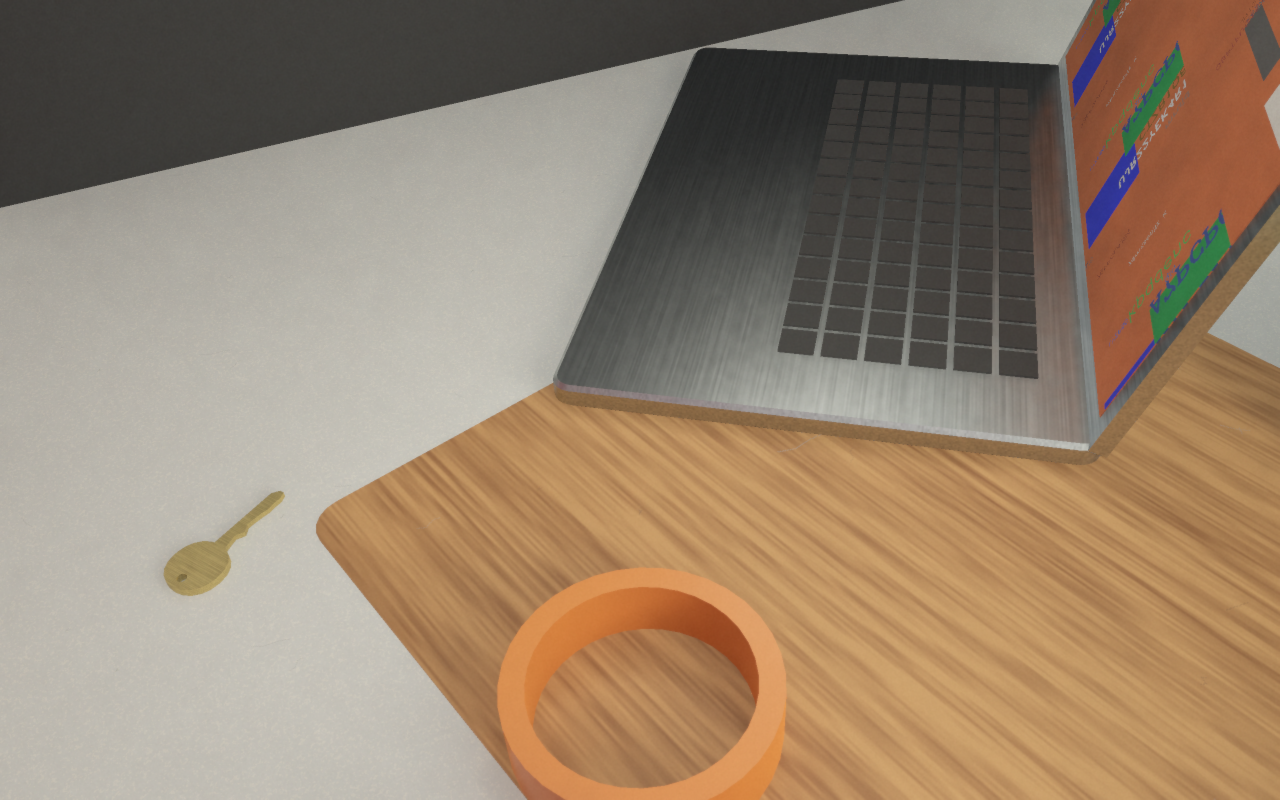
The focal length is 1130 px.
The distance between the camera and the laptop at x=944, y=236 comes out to 22.1 inches.
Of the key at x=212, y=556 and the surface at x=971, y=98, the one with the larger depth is the surface at x=971, y=98.
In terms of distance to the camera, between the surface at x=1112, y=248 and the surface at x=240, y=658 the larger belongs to the surface at x=1112, y=248.
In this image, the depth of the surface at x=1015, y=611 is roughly 16.0 inches.
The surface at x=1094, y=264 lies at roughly 20.2 inches from the camera.
